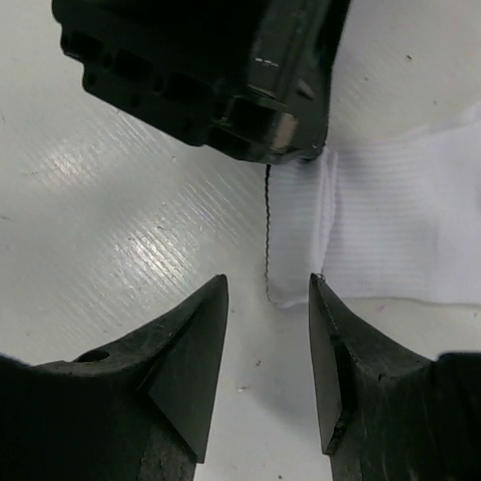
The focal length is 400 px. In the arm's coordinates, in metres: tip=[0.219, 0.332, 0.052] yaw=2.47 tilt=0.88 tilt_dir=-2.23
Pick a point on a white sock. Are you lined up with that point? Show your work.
White sock: pixel (433, 225)
Where the gripper would land if lowered straight down: (272, 277)
Error right in the image ≈ 0.078 m
Error up in the image ≈ 0.025 m
Image right, in the arm's axes = (cos(yaw), sin(yaw)) = (cos(2.47), sin(2.47)) = (-0.783, 0.622)
Image up, in the arm's axes = (-sin(yaw), cos(yaw)) = (-0.622, -0.783)
Move = error right × image right + error up × image up = 0.078 × (-0.783, 0.622) + 0.025 × (-0.622, -0.783) = (-0.077, 0.029) m
Target = tip + move = (0.219, 0.332) + (-0.077, 0.029) = (0.142, 0.361) m
Length of the move = √((-0.077)² + 0.029²) = 0.082 m
Lined up (within 0.02 m)? 0.082 ≥ 0.02, so no
